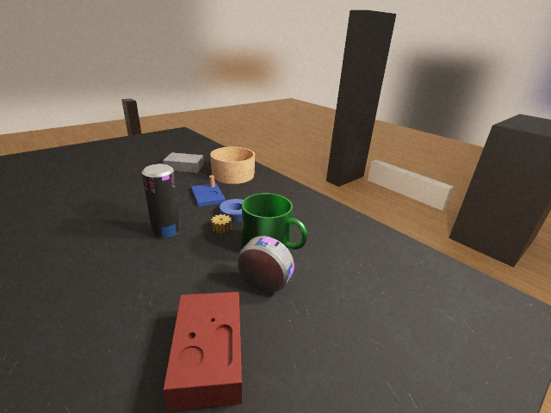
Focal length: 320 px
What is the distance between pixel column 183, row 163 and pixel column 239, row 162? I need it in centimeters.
17.2

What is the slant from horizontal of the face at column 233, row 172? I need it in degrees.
88

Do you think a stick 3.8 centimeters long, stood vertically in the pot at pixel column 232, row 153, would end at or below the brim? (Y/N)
Y.

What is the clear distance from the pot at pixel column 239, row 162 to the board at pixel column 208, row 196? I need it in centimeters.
2.7

